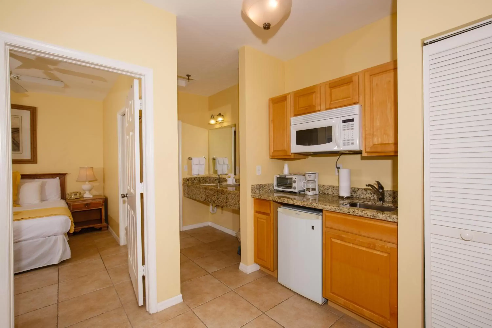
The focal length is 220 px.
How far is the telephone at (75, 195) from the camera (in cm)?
445.3
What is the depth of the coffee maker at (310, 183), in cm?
259.2
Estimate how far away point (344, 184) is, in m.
2.354
